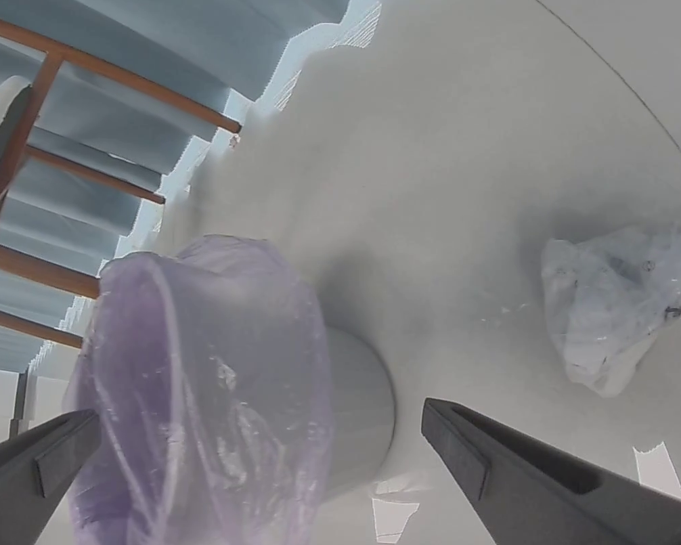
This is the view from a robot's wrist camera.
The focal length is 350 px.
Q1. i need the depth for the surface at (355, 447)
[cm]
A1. ~28.2 cm.

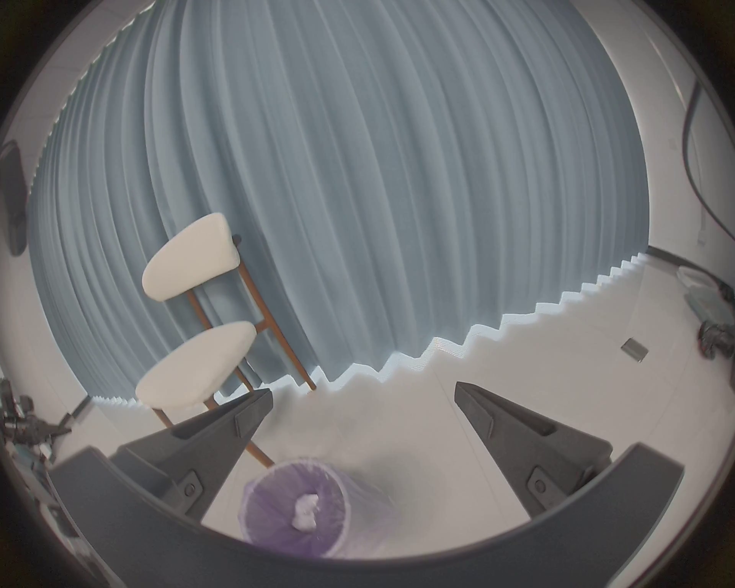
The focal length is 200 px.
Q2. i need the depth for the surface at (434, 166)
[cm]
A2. ~54.5 cm.

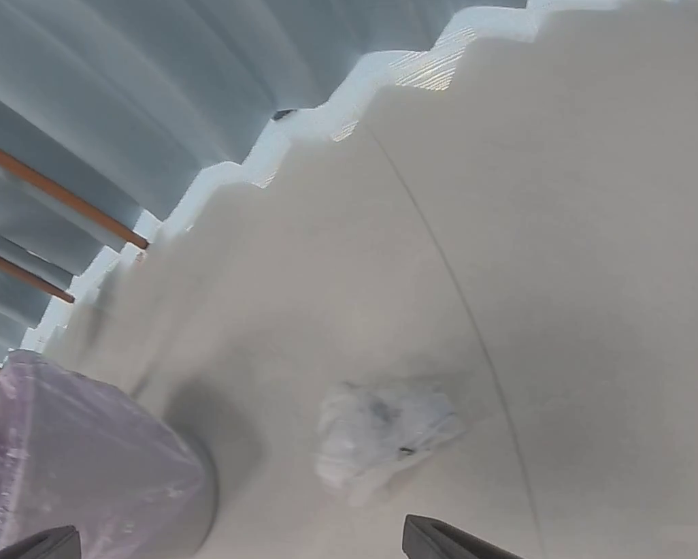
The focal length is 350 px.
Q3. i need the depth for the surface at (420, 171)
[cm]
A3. ~47.9 cm.

